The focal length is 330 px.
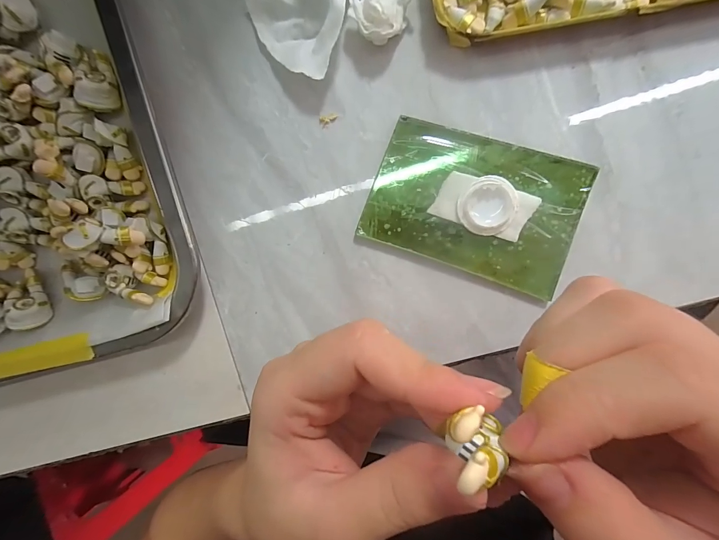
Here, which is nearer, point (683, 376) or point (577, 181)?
point (683, 376)

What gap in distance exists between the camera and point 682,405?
0.226 feet

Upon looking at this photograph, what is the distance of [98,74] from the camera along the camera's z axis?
6.69 inches

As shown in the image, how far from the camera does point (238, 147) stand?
0.18 m

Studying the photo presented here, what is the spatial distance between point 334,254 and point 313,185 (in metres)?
0.04

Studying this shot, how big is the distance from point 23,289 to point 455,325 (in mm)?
244

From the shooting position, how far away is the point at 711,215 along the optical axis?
6.43 inches

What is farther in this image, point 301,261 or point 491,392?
point 301,261

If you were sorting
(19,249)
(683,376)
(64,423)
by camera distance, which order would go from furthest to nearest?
1. (64,423)
2. (19,249)
3. (683,376)

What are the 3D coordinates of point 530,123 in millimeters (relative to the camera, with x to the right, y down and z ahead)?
(86, -73, 167)

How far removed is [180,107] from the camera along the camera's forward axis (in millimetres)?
181

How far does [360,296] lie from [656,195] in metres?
0.16

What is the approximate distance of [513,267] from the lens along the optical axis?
17.0 cm

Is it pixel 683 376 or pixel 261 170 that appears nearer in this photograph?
pixel 683 376

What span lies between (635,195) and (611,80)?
5.7cm

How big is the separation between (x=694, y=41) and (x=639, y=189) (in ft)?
0.23

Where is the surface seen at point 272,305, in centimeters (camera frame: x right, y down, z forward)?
(-4.9, 2.0, 18.7)

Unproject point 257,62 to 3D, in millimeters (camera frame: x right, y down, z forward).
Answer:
(-54, -110, 177)

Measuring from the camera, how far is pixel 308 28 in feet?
0.55

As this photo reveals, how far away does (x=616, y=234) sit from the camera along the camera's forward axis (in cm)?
16.8

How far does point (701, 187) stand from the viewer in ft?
0.53

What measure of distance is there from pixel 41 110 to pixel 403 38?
194mm

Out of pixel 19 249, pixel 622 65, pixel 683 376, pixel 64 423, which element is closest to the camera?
pixel 683 376
